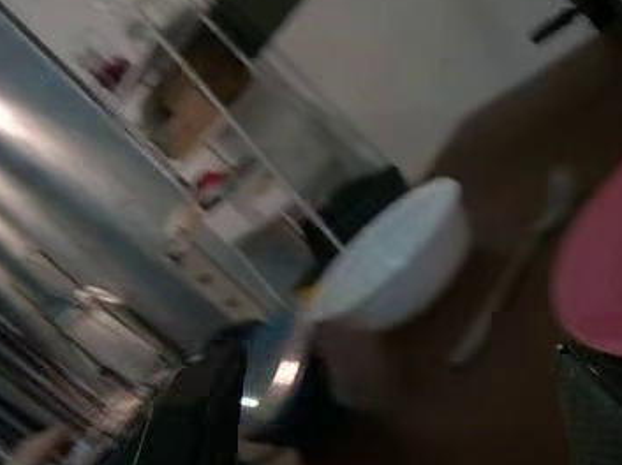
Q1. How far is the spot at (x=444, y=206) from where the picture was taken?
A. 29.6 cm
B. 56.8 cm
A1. B

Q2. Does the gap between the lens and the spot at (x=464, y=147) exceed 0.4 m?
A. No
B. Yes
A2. B

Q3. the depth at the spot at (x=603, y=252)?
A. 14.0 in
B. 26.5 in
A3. A

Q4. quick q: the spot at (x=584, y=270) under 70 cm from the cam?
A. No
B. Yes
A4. B

